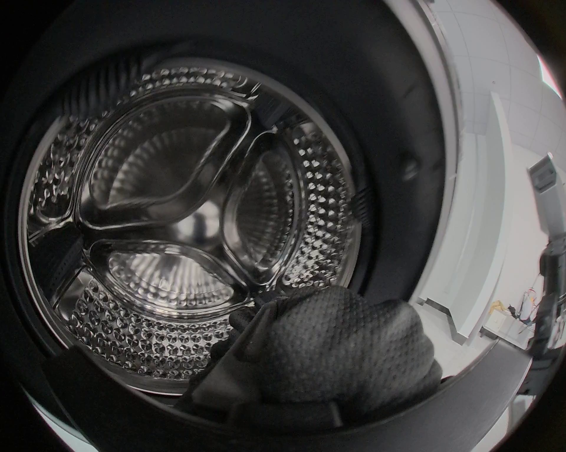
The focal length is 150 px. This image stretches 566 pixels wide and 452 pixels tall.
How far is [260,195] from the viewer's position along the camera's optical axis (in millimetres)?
329

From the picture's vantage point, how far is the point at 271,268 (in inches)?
15.67

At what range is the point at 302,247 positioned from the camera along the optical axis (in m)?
0.369

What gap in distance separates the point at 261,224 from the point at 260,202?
52 mm

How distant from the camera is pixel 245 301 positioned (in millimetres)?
365

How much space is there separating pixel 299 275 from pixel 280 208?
17.1cm

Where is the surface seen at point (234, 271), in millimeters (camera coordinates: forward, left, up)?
(328, 108, -102)

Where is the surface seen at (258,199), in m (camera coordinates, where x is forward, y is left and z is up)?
(0.328, 0.053, 0.057)

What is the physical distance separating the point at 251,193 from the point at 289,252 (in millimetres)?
181

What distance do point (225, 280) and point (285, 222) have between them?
20.0 centimetres

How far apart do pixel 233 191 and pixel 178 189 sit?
0.101 meters

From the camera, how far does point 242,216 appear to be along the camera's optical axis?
312 millimetres

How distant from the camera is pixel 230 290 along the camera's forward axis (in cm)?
35.0

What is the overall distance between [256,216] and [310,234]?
0.129 meters

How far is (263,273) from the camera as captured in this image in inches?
15.25

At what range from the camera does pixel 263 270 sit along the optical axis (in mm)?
385

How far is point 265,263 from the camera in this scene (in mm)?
388

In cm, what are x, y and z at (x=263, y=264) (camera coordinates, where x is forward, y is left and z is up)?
(38.5, 4.8, -10.0)
